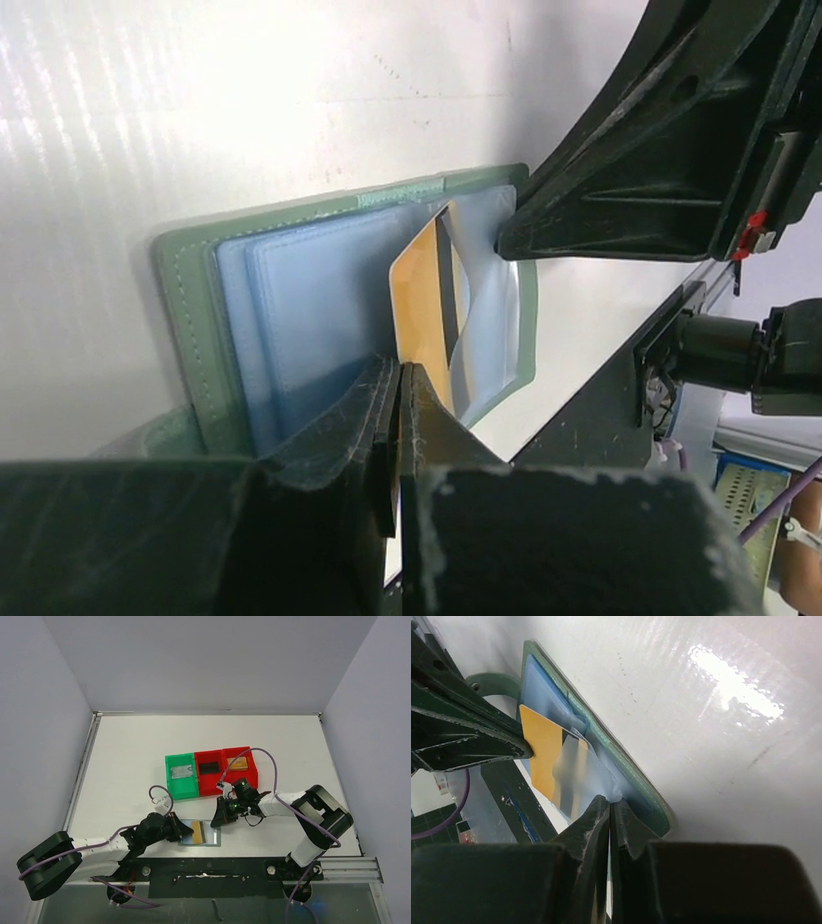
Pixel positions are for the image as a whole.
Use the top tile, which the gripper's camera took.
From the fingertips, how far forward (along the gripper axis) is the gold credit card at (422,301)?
The approach depth from the fingertips to the gold credit card at (422,301) is about 2.2cm.
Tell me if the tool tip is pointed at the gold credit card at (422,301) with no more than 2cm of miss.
Yes
